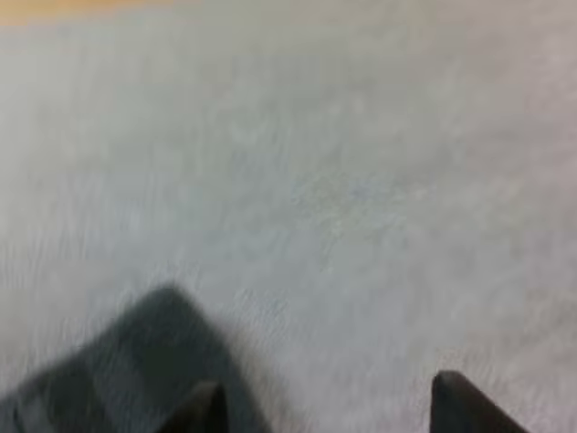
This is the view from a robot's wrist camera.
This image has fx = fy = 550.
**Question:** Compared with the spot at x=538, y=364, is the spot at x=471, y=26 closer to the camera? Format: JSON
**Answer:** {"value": false}

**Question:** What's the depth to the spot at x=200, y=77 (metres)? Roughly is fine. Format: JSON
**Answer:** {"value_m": 0.45}

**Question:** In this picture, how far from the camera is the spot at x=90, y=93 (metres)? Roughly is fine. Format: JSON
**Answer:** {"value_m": 0.43}

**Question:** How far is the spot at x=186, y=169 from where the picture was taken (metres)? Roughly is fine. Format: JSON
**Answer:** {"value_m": 0.42}

